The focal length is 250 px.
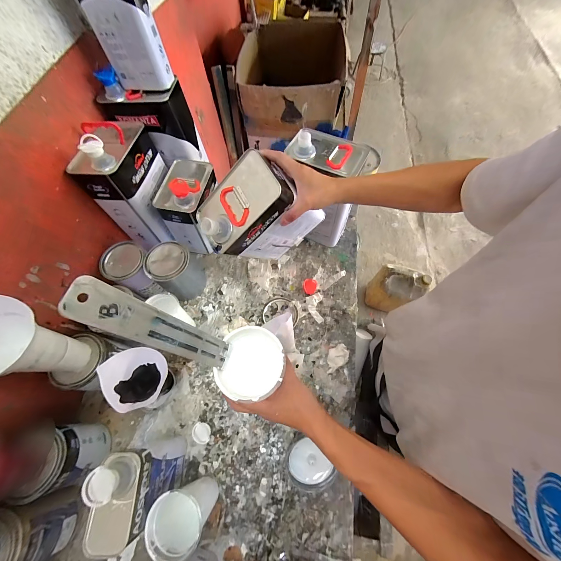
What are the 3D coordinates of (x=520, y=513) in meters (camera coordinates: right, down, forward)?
(0.189, 0.183, 0.194)

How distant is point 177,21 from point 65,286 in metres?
0.667

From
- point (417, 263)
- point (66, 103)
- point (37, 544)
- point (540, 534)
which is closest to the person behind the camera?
point (540, 534)

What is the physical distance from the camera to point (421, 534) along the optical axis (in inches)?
10.23

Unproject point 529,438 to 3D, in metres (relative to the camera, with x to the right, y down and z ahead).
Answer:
(0.197, 0.124, 0.195)

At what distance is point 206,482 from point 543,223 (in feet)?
2.161

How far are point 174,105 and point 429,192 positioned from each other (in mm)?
607

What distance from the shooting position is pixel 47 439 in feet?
1.436

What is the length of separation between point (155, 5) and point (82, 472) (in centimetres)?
98.5

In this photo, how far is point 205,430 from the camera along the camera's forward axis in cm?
52.8

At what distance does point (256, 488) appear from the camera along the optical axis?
485mm

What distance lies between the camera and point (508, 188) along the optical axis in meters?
0.285

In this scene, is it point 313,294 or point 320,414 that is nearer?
point 320,414

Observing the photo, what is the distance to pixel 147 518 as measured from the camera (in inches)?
14.76

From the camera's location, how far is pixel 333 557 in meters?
0.441

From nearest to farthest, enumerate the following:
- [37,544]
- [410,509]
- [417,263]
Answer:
[410,509]
[37,544]
[417,263]

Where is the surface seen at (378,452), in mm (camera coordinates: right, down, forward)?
(124, 218, 312)

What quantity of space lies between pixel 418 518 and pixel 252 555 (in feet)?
1.161

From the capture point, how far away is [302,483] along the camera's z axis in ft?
1.553

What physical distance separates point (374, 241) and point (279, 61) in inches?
42.45

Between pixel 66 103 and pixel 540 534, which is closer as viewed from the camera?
pixel 540 534

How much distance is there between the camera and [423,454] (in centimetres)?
32.9
